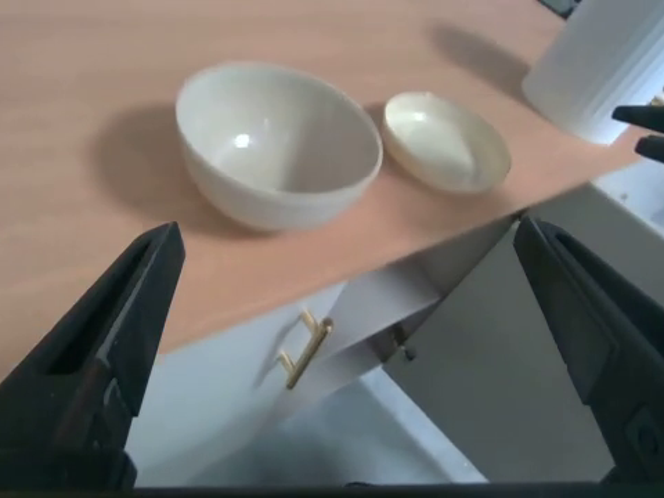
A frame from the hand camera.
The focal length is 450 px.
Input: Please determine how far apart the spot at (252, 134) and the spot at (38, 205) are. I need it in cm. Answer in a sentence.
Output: Going straight from the spot at (252, 134) to the spot at (38, 205) covers 15.3 cm.
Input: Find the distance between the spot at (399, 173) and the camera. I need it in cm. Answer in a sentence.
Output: The camera is separated from the spot at (399, 173) by 41.3 cm.
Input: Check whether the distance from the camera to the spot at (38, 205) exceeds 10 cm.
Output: yes
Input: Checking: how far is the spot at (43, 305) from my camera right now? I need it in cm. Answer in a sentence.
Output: The camera sees the spot at (43, 305) at a depth of 23.1 cm.
